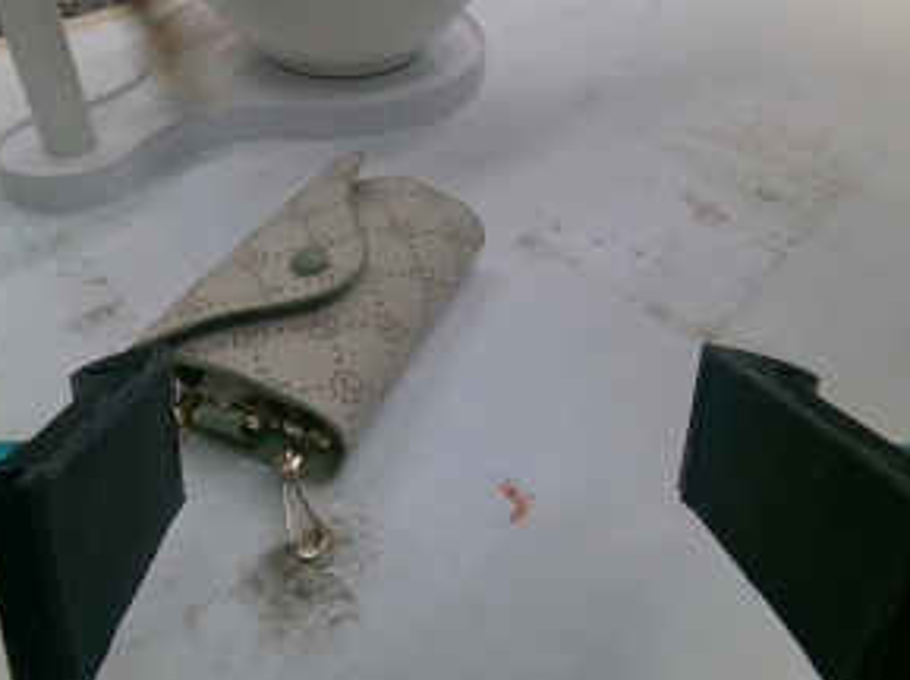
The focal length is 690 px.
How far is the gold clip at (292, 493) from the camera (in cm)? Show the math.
Actual span ≈ 2.5 cm
Edges: (279, 457), (315, 554)
Apparent span = sqrt((315 - 279)^2 + (554 - 457)^2) = 103 px
Distance = focal length * actual span / apparent span = 690 * 2.5 / 103 = 16.7 cm
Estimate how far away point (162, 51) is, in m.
0.328
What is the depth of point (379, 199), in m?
0.215
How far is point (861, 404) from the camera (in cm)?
19.5
